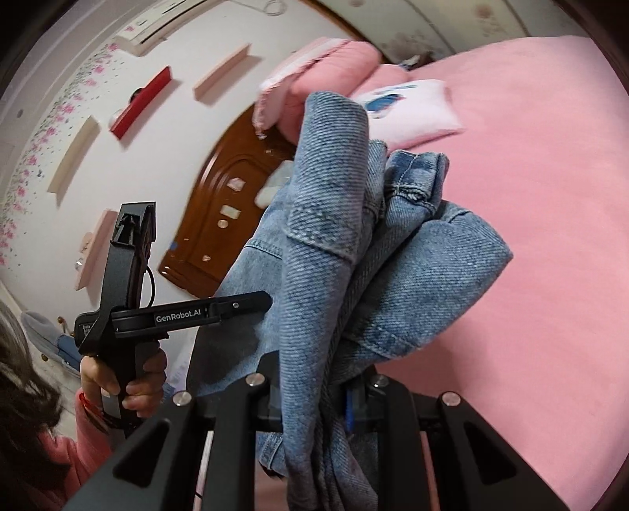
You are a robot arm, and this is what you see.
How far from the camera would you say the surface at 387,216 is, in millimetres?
about 93 millimetres
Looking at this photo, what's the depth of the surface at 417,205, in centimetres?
about 10 centimetres
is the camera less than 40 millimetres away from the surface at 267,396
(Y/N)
N
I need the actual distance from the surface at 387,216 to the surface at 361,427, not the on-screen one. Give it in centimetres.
about 8 centimetres
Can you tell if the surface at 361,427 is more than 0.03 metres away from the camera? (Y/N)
Y
